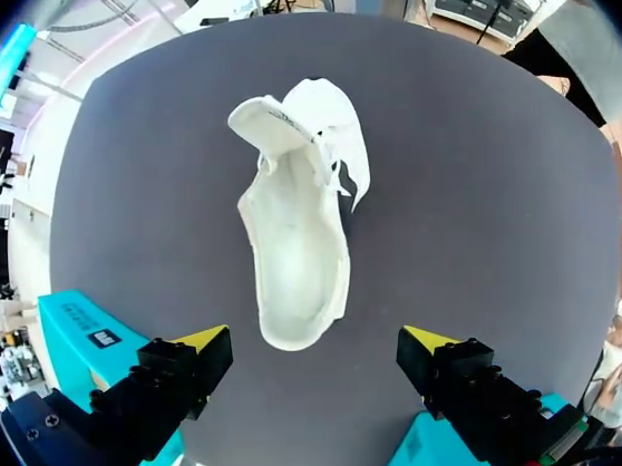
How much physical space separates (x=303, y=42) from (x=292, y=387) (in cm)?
52.6

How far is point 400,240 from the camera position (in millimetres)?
263

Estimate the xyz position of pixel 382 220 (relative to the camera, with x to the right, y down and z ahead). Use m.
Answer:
(0.084, -0.015, 0.268)

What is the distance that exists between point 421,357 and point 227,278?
265mm

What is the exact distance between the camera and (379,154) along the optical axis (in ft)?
0.89

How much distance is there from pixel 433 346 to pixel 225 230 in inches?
10.87

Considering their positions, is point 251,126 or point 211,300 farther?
point 211,300

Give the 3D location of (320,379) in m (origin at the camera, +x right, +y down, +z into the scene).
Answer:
(0.012, 0.193, 0.268)

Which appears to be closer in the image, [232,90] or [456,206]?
[456,206]

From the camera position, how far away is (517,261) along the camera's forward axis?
0.23m

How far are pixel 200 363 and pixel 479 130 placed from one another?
0.39m

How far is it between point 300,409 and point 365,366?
120 mm

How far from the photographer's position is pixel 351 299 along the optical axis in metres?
0.27

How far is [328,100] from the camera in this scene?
0.713 feet

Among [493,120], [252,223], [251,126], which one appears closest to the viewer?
[251,126]

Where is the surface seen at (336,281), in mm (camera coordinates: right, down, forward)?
(21, 41, 194)

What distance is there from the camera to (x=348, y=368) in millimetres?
264

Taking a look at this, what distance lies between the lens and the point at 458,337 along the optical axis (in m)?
0.24

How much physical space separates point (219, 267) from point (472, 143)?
15.19 inches

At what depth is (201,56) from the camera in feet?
1.07

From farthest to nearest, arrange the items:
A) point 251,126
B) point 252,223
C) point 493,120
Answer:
point 493,120 > point 252,223 > point 251,126

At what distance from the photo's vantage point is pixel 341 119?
215 mm
